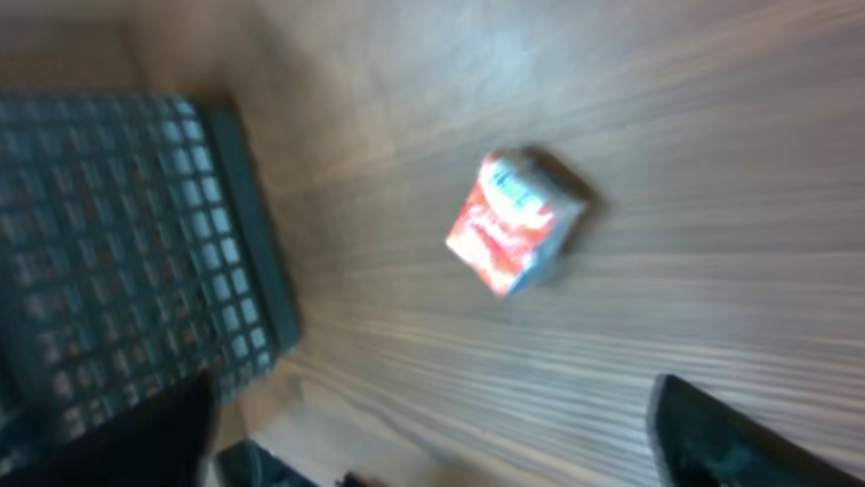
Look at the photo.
Ignoring sideways offset, the small red pack @ [521, 212] is ahead of the fingertips along the approach axis by 16.0 cm.
In this image, the small red pack @ [521, 212] sits on the gripper's right.
